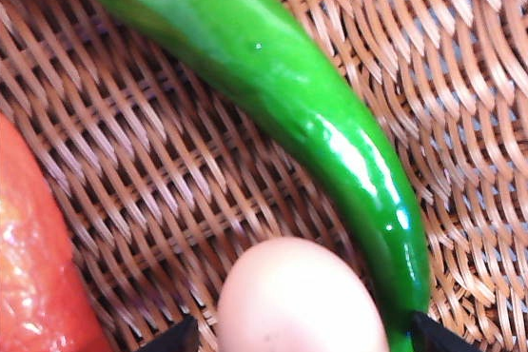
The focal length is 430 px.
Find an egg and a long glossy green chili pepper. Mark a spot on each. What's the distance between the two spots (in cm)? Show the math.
Egg: at (304, 345), depth: about 10.2 cm
Long glossy green chili pepper: at (319, 136), depth: about 10.8 cm
Difference across the image: about 5.1 cm
Depth difference = 10.8 - 10.2 = 0.6 cm
Straight-line distance = sqrt(difference across the image^2 + depth difference^2) = sqrt(5.1^2 + 0.6^2) = 5.1 cm
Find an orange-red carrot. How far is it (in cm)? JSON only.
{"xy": [39, 288], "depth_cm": 10.0}
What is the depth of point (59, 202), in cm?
12.3
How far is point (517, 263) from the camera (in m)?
0.138
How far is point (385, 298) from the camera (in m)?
0.127
